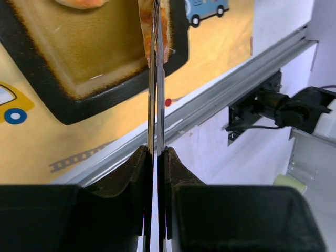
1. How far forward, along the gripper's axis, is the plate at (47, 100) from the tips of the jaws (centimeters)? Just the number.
6.8
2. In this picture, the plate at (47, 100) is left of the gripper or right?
left
